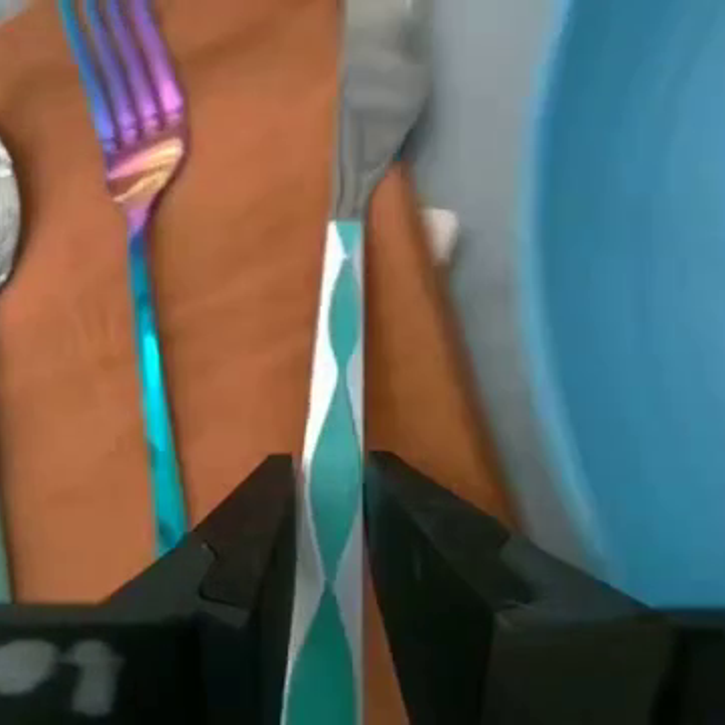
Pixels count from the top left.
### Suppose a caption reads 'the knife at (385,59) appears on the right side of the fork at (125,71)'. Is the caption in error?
no

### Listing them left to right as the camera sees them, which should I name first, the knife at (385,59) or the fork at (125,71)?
the fork

